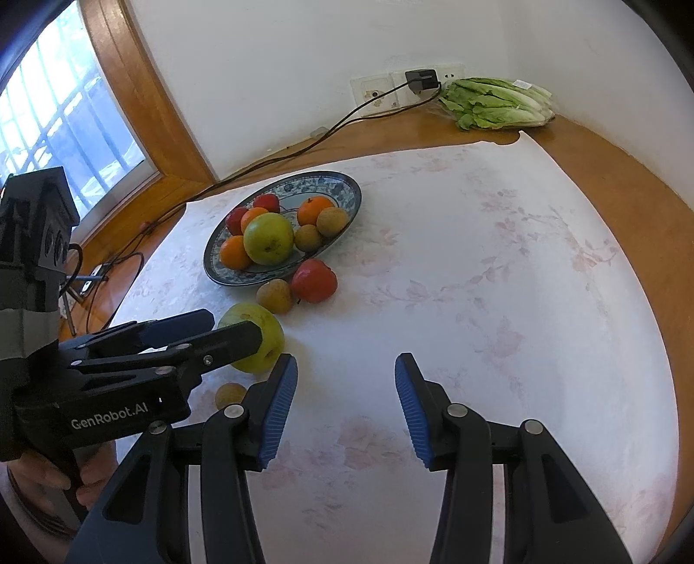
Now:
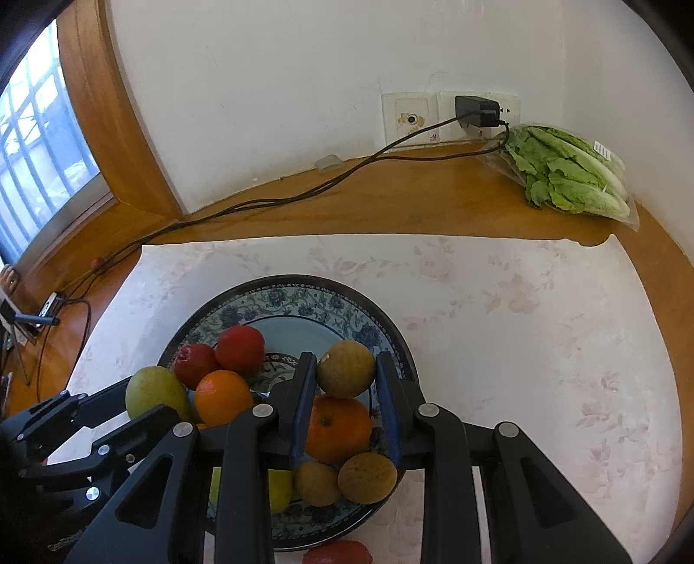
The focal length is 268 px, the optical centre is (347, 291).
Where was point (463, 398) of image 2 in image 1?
[394, 206]
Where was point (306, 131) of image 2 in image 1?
[301, 112]
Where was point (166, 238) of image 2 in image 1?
[205, 195]
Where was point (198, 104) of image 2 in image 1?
[223, 101]
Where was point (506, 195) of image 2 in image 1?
[442, 128]
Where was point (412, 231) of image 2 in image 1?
[372, 154]
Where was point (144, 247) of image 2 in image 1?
[188, 204]
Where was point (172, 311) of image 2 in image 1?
[219, 220]
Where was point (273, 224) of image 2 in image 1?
[284, 169]
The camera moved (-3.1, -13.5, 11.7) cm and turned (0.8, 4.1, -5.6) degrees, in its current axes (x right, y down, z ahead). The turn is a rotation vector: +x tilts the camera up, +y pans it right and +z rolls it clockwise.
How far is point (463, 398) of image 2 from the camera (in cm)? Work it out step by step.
Same point in image 1: (394, 206)
Lens distortion: too large to triangulate
Depth by eye ≈ 13.3 cm
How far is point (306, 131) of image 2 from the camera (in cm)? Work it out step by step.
Same point in image 1: (301, 112)
Lens distortion: too large to triangulate
Depth by eye ≈ 32.5 cm
